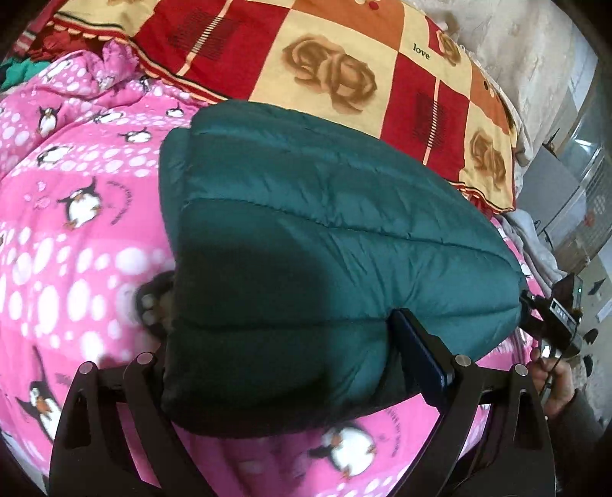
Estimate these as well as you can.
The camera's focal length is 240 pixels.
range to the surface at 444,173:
49.7 cm.
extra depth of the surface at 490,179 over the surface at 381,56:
14.3 cm.
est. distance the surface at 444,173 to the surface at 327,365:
59.2 cm.
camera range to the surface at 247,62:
31.9 cm.
